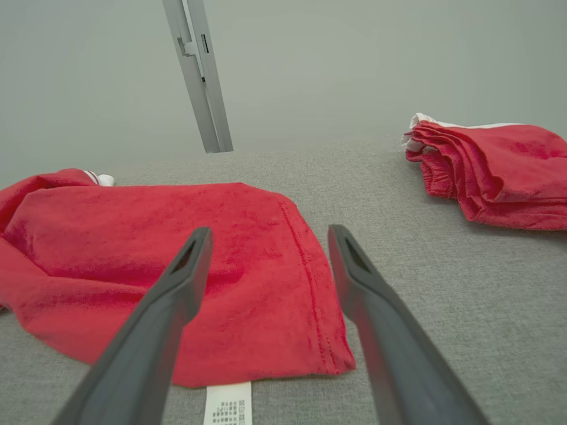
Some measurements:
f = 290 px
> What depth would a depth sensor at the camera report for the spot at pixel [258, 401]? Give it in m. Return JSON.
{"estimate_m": 0.154}
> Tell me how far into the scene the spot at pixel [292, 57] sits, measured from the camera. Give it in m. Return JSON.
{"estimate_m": 0.614}
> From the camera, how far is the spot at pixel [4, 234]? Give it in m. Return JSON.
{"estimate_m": 0.232}
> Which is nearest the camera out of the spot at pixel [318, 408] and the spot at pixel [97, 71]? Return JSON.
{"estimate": "spot at pixel [318, 408]"}
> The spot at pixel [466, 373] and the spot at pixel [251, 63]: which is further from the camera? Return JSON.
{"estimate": "spot at pixel [251, 63]"}
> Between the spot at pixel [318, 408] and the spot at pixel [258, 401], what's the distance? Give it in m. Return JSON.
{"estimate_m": 0.032}
